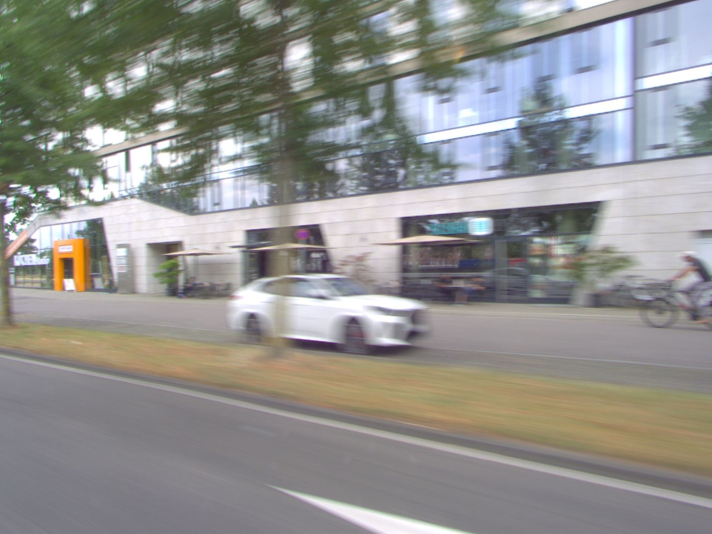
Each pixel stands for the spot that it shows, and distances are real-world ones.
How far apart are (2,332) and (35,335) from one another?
49.9 inches

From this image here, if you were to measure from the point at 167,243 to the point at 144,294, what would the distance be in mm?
3845

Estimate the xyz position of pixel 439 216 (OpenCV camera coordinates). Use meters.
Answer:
(3.68, -2.13, 19.51)

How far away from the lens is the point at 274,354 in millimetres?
6986

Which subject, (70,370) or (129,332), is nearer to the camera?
(70,370)

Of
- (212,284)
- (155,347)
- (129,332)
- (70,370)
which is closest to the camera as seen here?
(70,370)

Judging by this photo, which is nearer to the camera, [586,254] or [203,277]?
[586,254]

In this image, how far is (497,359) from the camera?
8018mm

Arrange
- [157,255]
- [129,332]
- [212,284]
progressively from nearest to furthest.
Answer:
[129,332] < [212,284] < [157,255]

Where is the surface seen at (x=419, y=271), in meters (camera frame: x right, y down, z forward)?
(3.08, 0.23, 21.20)

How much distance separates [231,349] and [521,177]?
45.6ft

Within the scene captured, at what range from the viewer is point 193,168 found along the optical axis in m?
8.26

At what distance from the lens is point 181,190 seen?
829cm

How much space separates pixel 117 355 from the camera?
787cm

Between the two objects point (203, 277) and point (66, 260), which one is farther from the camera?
point (66, 260)

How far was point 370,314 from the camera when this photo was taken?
27.0ft

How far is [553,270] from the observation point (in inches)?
675

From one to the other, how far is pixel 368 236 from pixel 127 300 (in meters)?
14.4

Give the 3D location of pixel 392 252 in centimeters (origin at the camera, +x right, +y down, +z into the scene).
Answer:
(169, -67, 2051)

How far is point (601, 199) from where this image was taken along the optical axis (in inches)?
633

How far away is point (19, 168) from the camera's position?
1103cm

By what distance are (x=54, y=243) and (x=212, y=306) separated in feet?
81.6

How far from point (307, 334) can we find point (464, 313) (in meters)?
7.70
